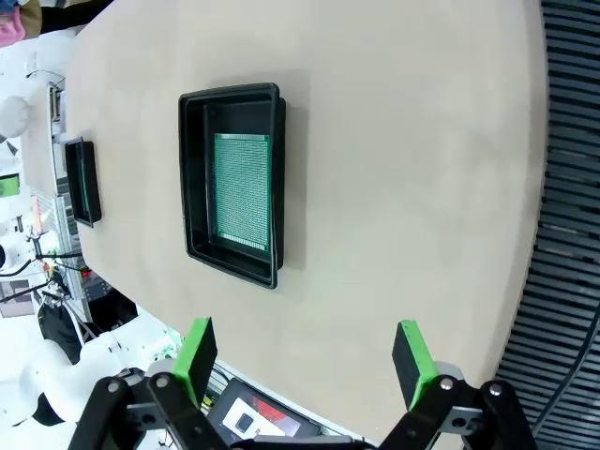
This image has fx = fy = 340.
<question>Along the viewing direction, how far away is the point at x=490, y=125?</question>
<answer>19.7 centimetres</answer>
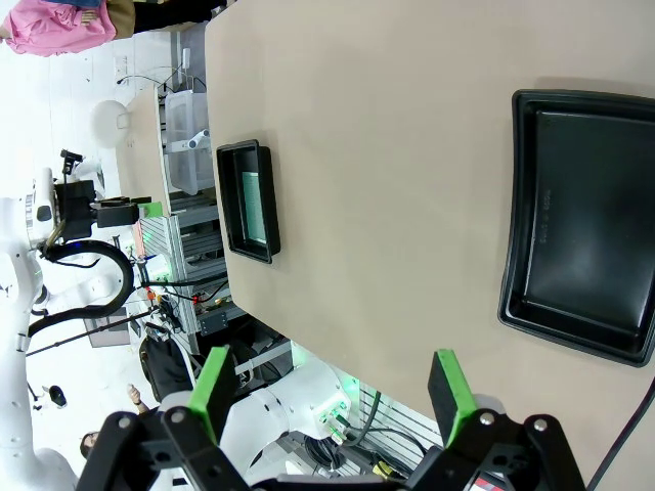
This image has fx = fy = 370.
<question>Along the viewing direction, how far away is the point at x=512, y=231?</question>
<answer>25.9 centimetres</answer>
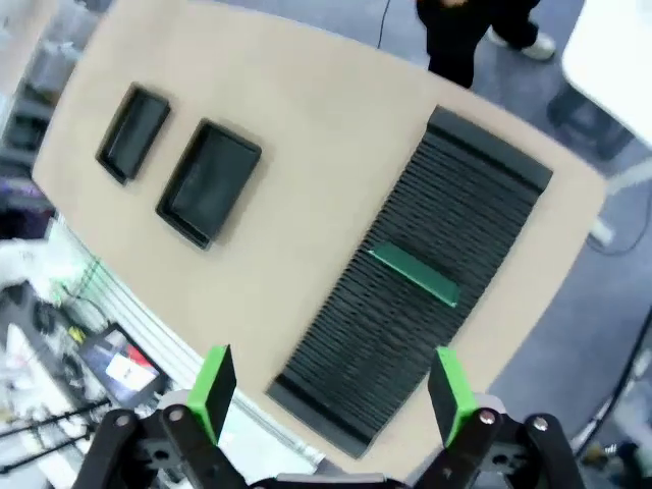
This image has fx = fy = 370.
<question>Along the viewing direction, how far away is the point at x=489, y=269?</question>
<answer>44.9 centimetres</answer>
